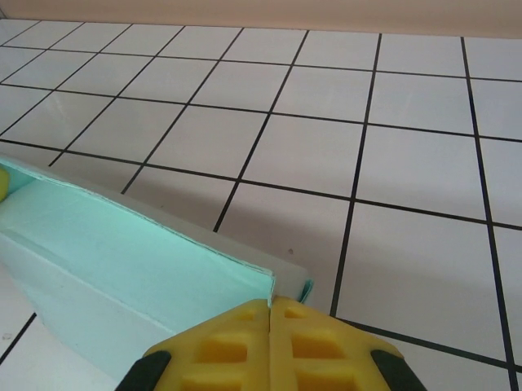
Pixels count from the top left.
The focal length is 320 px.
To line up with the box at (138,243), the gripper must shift left.
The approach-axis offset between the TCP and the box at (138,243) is 3.3 centimetres.
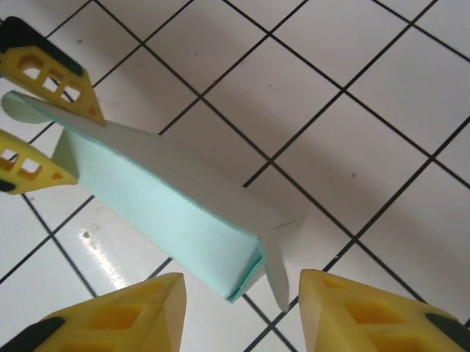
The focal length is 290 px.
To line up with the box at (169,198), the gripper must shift left.
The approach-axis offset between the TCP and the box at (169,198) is 6.2 centimetres.
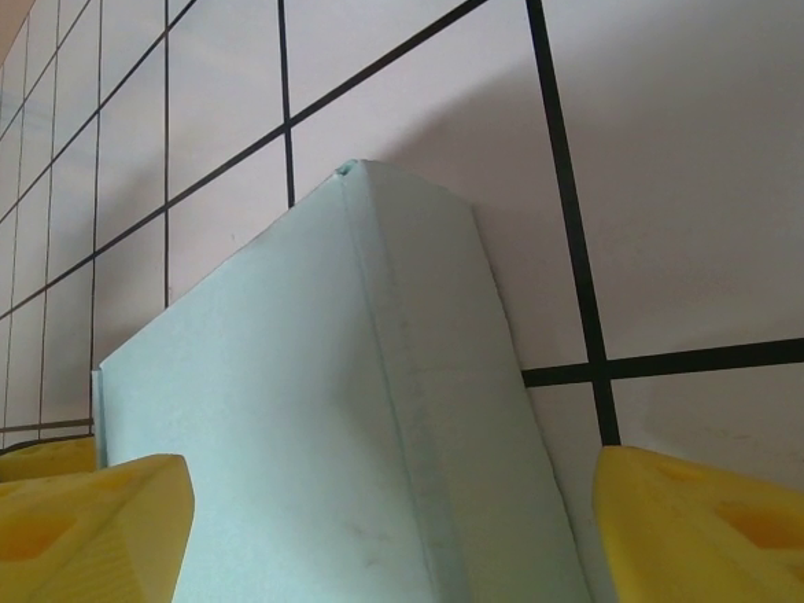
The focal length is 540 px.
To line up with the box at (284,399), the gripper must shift left.
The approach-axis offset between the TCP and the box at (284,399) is 2.9 centimetres.
